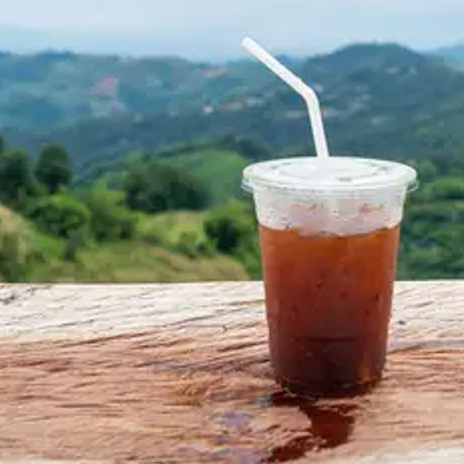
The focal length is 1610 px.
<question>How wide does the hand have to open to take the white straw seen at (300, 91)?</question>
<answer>0.2 inches.</answer>
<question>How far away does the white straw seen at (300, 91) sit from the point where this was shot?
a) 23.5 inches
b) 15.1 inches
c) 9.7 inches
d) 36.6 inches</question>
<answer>d)</answer>
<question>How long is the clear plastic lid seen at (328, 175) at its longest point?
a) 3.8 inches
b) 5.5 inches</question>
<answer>a)</answer>
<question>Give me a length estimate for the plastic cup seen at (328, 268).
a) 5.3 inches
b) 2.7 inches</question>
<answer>a)</answer>
